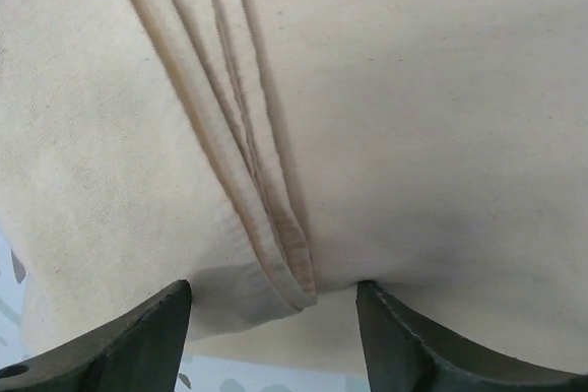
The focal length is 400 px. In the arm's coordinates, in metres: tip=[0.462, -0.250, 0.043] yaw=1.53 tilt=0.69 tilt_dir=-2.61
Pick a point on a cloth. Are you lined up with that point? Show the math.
Cloth: at (276, 139)
Going straight down, the gripper lands at: (274, 284)
Offset right in the picture ≈ -0.003 m
Offset up in the picture ≈ 0.052 m
Picture right, in the arm's axes = (cos(yaw), sin(yaw)) = (cos(1.53), sin(1.53)) = (0.041, 0.999)
Picture up, in the arm's axes = (-sin(yaw), cos(yaw)) = (-0.999, 0.041)
Move = offset right × picture right + offset up × picture up = -0.003 × (0.041, 0.999) + 0.052 × (-0.999, 0.041) = (-0.052, -0.001) m
New position = tip + move = (0.462, -0.250) + (-0.052, -0.001) = (0.410, -0.251) m
Length of the move = √((-0.052)² + (-0.001)²) = 0.052 m
Lined up (within 0.02 m)? 0.052 ≥ 0.02, so no
